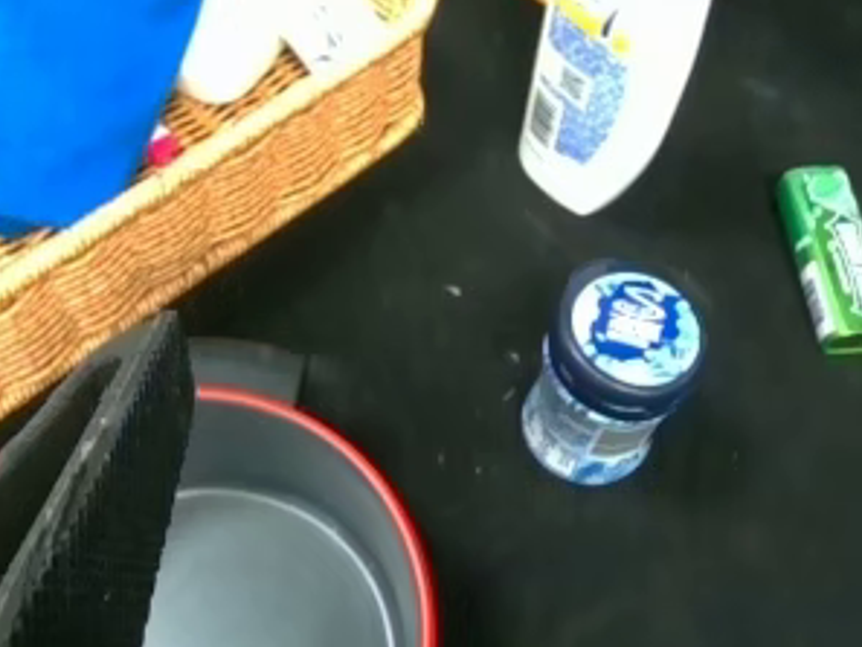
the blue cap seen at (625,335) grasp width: 1.8 inches
